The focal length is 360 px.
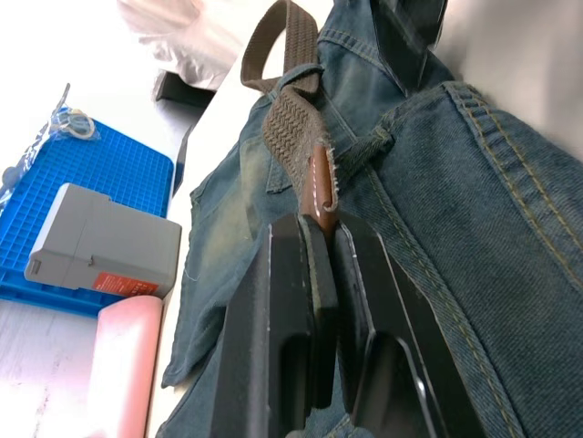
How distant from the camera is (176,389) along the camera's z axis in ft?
1.199

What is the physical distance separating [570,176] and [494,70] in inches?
2.84

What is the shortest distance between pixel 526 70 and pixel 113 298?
0.524m

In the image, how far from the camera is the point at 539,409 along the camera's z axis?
102 mm

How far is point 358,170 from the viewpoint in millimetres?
192

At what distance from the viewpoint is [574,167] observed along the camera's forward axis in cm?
12.0

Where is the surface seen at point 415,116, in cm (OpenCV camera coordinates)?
(6.3, -5.0, 17.6)

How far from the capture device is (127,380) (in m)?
0.418

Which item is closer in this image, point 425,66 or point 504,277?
point 504,277

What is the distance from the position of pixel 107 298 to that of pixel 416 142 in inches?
18.90

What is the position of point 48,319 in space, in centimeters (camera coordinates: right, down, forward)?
(-35.0, 14.7, 51.9)

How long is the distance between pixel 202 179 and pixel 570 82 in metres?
0.480

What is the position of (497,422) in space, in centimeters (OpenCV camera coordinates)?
(6.4, 6.2, 10.8)

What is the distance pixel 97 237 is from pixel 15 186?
0.176 metres

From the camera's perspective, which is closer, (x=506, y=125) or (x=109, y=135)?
(x=506, y=125)

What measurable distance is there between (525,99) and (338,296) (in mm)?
135

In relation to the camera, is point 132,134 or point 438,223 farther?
point 132,134

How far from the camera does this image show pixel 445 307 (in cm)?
13.4

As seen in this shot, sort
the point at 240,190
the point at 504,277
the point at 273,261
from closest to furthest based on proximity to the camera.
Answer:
1. the point at 273,261
2. the point at 504,277
3. the point at 240,190

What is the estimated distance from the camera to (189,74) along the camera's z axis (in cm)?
84.2

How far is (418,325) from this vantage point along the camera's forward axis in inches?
2.35

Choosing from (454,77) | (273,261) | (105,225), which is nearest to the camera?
(273,261)

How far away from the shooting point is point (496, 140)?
0.142m
